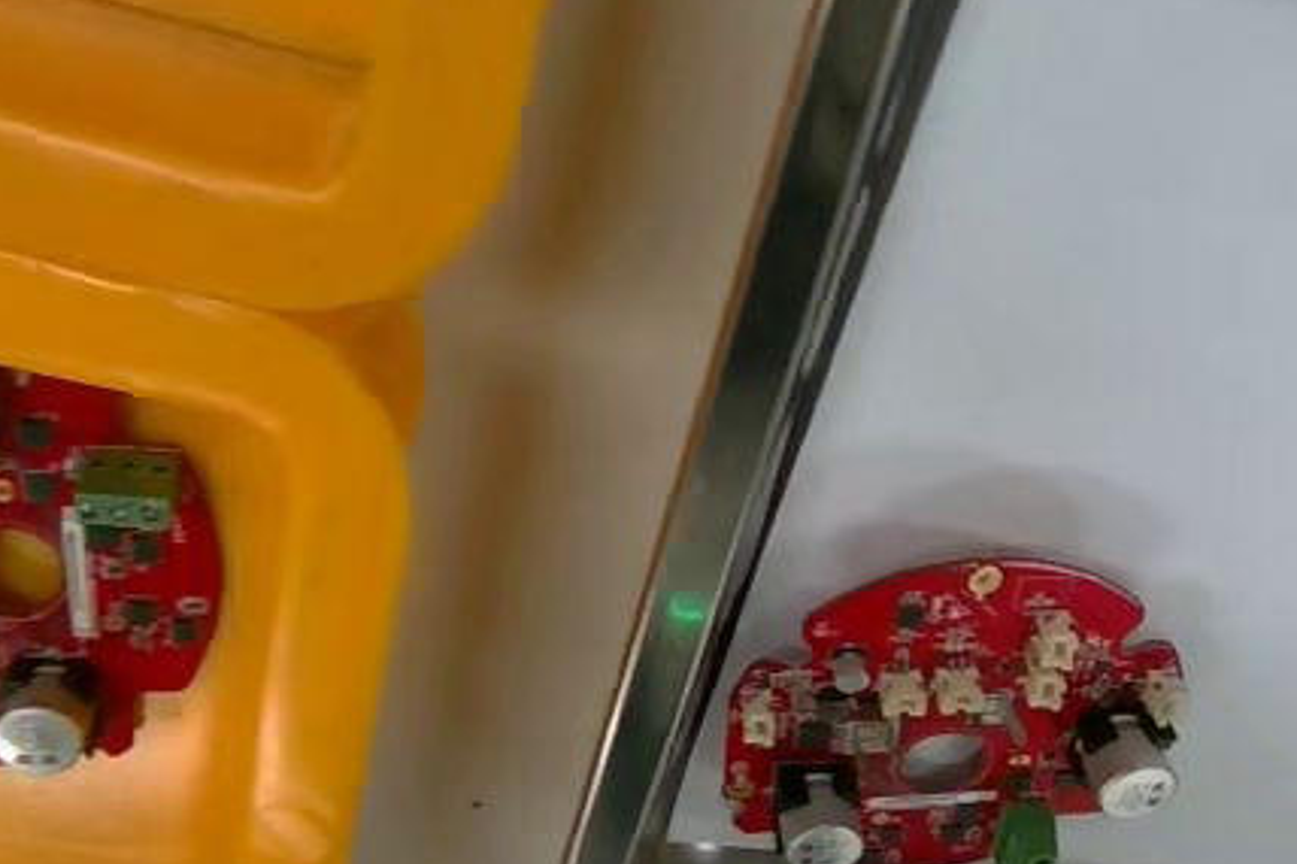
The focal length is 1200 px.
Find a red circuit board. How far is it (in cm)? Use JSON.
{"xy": [977, 656], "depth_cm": 23.0}
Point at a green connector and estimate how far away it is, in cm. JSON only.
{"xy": [1028, 838], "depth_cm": 25.4}
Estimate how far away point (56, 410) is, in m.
0.207
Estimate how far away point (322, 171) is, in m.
0.135
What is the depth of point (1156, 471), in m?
0.227
